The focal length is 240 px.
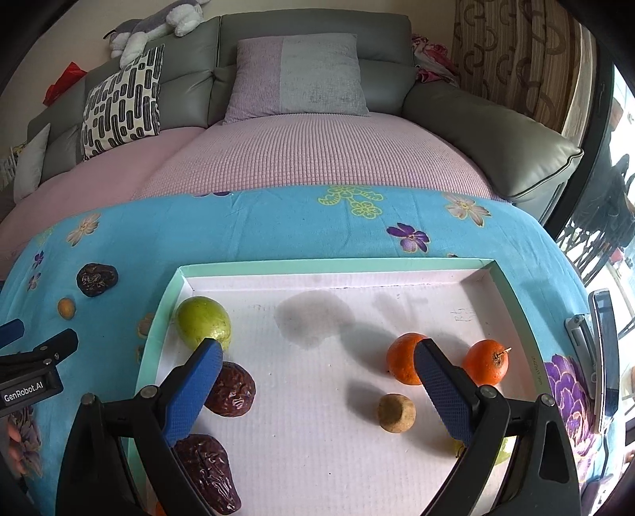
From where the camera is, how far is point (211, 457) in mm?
95

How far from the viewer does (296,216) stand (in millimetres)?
264

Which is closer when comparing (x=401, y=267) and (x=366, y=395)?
(x=366, y=395)

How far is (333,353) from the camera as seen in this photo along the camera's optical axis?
0.539ft

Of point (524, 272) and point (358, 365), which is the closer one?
point (358, 365)

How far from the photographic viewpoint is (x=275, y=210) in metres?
0.271

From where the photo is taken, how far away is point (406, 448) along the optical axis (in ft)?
0.388

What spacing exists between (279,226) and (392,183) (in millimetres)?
206

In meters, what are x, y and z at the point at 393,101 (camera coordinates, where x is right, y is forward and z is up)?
(0.273, 0.670, 0.602)

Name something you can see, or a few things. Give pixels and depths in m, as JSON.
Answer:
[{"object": "tray", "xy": [337, 264], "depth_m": 0.188}]

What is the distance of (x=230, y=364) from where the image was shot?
5.23 inches

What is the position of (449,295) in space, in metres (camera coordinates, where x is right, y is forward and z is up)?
(0.121, 0.197, -0.020)

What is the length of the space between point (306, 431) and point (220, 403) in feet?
0.182

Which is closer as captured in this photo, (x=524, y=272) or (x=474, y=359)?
(x=474, y=359)

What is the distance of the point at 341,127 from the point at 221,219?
1.222 ft

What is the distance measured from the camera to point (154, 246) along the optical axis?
236mm

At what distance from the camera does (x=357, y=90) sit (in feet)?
1.752

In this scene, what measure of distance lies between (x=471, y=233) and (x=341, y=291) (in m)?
0.192
